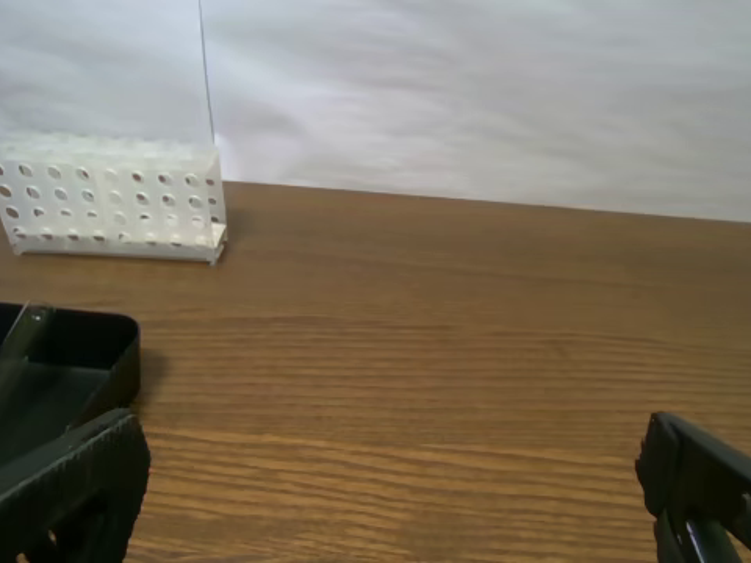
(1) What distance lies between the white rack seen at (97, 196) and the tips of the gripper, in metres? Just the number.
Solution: 0.429
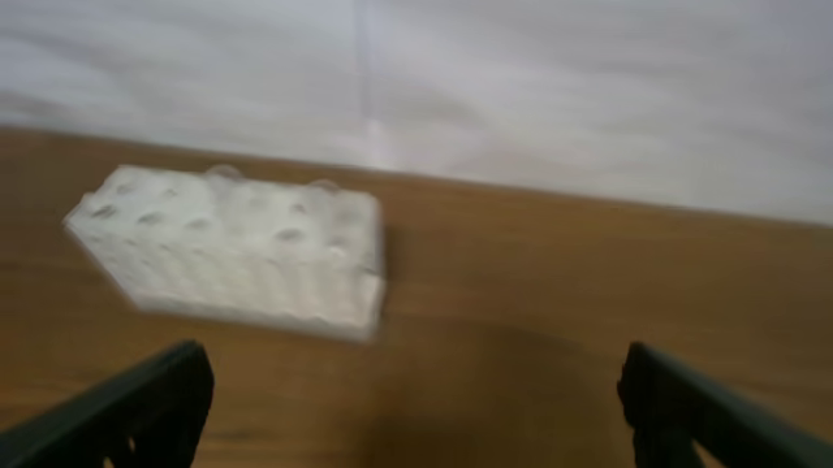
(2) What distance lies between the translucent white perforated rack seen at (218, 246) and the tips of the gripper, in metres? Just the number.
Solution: 0.197
